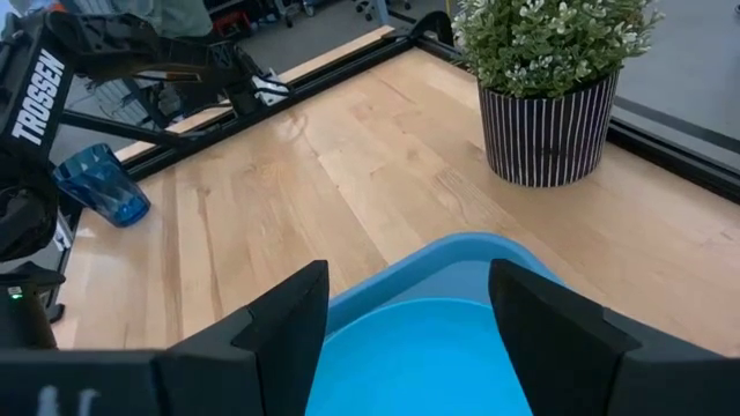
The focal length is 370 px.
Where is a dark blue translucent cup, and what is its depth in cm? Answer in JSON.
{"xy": [90, 177], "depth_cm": 52.3}
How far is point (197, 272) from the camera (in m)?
0.46
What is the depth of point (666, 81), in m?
1.65
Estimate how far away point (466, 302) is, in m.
0.30
